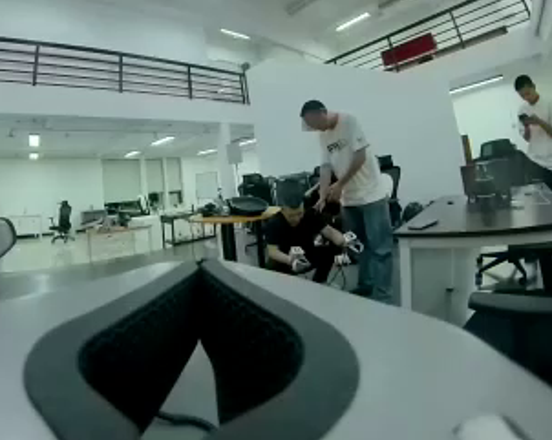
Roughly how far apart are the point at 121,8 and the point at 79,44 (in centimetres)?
131.7

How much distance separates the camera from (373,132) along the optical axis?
14.024ft

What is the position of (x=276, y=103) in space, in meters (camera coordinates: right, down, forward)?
(0.089, -2.323, 5.290)

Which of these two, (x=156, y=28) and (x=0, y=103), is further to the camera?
(x=156, y=28)

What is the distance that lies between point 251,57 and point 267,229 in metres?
6.983

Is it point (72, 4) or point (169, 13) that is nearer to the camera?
point (72, 4)

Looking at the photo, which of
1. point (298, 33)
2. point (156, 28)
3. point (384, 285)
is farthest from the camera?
point (298, 33)

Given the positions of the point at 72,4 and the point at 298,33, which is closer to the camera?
the point at 72,4

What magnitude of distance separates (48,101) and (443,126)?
593.3 centimetres

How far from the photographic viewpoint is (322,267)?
2.620 meters

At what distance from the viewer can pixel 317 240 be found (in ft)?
8.152

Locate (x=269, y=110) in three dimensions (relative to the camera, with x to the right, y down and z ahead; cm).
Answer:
(-6.9, -222.4, 542.6)

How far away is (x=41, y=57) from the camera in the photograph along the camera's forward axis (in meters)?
2.766

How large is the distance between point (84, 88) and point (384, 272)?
15.295 feet

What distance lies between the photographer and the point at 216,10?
5012 mm

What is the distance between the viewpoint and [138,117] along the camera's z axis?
4.045 meters

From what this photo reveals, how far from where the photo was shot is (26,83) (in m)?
2.669

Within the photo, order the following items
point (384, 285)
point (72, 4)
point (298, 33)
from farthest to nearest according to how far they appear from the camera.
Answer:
point (298, 33), point (72, 4), point (384, 285)

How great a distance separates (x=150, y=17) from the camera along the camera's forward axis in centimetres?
420.6

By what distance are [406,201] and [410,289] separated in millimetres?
3155

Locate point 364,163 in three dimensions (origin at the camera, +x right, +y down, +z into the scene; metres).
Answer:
(0.681, -0.401, 2.109)

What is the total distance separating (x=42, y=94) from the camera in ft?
9.432

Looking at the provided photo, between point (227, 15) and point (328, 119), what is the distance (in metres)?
5.342
